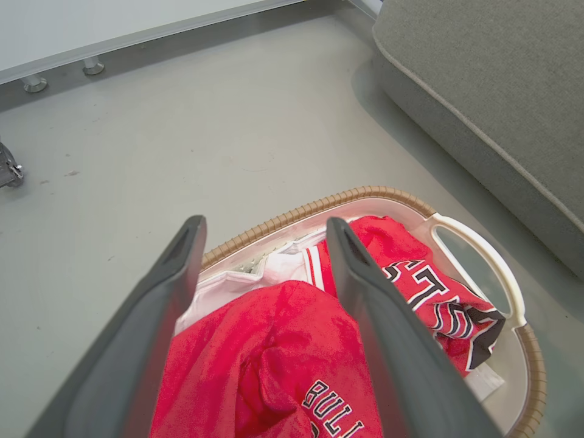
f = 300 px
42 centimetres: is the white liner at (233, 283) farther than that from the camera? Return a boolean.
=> false
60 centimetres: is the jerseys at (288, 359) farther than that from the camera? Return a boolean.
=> false
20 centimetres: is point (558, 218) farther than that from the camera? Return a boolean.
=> true
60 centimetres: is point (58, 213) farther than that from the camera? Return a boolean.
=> false
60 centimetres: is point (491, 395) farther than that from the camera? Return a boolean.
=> false
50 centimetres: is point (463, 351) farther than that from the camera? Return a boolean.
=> false
